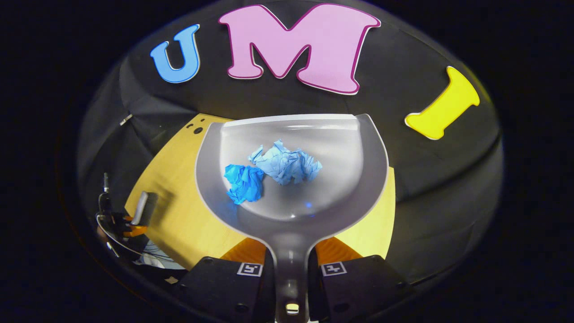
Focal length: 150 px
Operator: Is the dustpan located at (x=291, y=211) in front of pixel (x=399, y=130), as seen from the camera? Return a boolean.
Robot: True
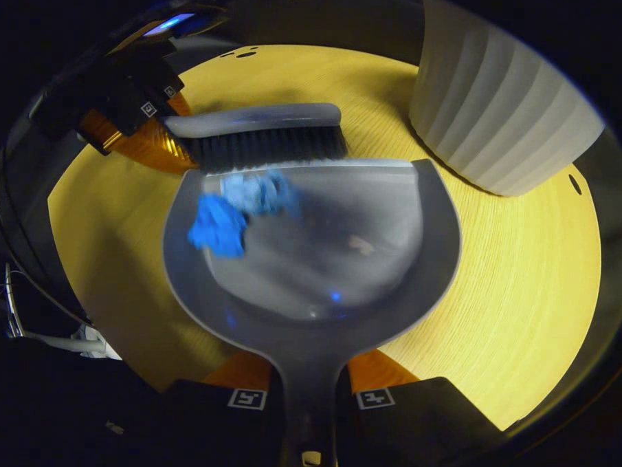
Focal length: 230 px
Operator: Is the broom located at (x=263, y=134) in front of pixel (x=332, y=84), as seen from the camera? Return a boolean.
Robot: True
